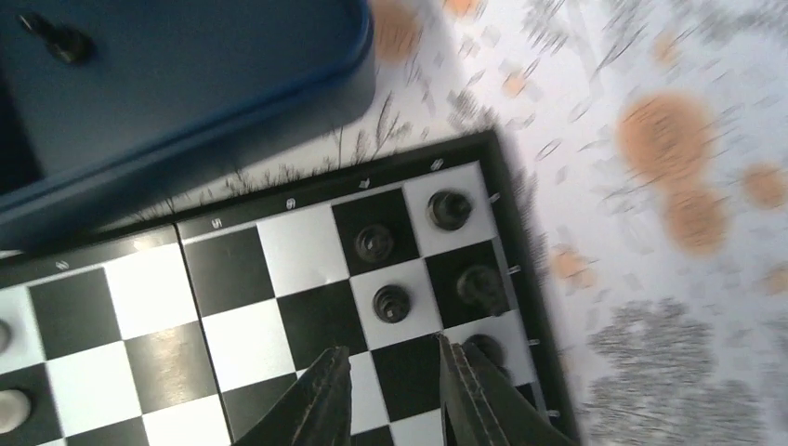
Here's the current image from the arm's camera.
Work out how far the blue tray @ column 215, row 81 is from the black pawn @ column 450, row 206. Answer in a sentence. My estimate is 12.2 centimeters.
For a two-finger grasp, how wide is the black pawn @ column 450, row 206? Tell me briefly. Around 1.7 centimeters across.
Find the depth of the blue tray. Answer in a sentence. That's 18.1 centimeters.
